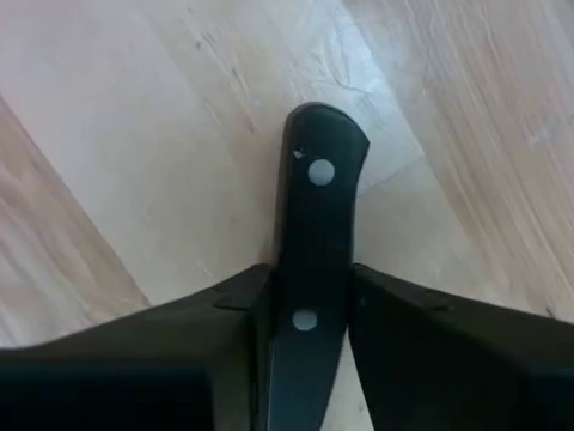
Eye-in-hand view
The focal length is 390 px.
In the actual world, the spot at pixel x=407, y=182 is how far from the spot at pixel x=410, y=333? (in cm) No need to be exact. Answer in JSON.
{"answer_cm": 4}

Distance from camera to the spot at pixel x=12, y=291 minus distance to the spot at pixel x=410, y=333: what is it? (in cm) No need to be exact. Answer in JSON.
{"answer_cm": 3}

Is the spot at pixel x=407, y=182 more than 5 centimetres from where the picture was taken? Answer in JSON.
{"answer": true}

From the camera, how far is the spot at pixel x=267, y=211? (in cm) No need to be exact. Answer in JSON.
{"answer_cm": 9}

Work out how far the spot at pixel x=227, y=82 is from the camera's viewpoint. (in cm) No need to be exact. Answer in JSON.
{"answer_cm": 9}

